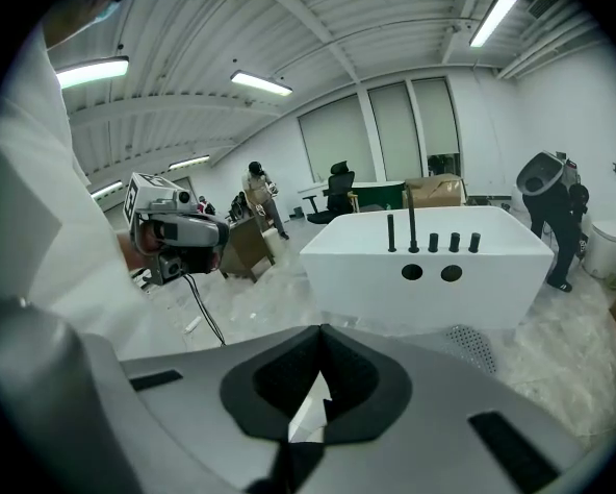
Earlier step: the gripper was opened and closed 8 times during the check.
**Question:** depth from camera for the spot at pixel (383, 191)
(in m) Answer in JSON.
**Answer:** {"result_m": 2.61}

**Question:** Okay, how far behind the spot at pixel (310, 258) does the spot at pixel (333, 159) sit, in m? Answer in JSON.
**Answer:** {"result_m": 2.31}

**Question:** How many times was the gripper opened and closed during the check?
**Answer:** It was opened and closed 8 times.

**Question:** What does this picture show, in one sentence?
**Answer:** It shows a gripper's view of a white tub with black fittings in a bright room where people are standing with equipment.

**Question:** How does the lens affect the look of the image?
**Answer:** Strong fisheye distortion with dark corners

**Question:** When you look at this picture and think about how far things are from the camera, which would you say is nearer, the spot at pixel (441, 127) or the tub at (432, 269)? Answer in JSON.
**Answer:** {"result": "tub at (432, 269)"}

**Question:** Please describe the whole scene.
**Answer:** A wide-angle view from a gripper shows a white room with a ribbed ceiling, strip lights and tall windows with blinds. A white bathtub-like basin with black fittings stands in the middle, with a black office chair behind it and plastic sheeting over the floor. Several people are around the room, and someone at the left is holding a grey handheld device with a black-and-white marker on it.

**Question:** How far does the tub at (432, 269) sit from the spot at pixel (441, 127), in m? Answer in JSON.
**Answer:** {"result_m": 3.42}

